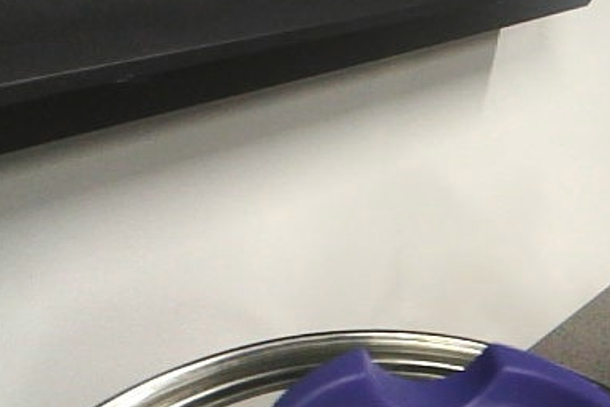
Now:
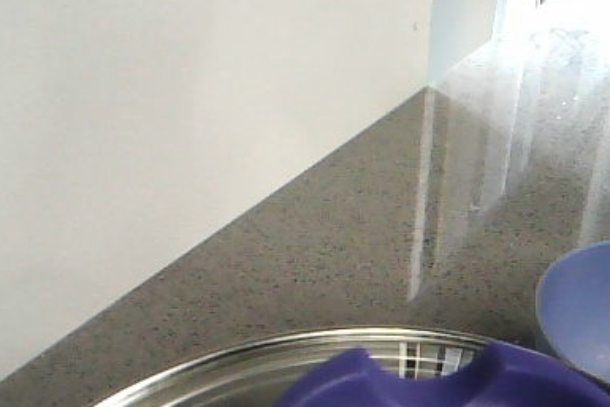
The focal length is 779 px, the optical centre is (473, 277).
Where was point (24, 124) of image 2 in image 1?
[456, 269]
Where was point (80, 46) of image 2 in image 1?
[487, 220]
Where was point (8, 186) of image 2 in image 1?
[444, 306]
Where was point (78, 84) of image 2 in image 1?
[484, 243]
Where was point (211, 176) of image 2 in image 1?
[543, 298]
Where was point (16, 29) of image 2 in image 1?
[461, 214]
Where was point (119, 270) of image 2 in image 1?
hidden
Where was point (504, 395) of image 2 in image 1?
moved
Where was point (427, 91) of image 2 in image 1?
out of view
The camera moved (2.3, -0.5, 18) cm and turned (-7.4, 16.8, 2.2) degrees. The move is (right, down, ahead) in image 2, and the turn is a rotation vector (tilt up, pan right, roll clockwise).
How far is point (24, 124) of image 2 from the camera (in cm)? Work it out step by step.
In image 1: (456, 269)
Lens distortion: too large to triangulate
Depth by eye ~ 35.0 cm
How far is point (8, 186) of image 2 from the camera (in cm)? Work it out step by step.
In image 1: (444, 306)
Lens distortion: too large to triangulate
Depth by eye ~ 35.3 cm
